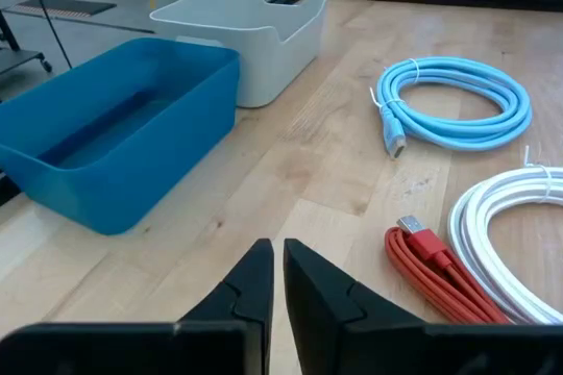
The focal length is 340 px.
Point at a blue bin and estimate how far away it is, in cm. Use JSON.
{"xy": [117, 124], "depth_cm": 33.5}
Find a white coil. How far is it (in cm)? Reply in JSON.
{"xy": [523, 229], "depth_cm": 21.6}
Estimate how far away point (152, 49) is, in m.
0.33
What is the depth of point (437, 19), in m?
0.51
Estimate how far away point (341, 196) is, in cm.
25.1
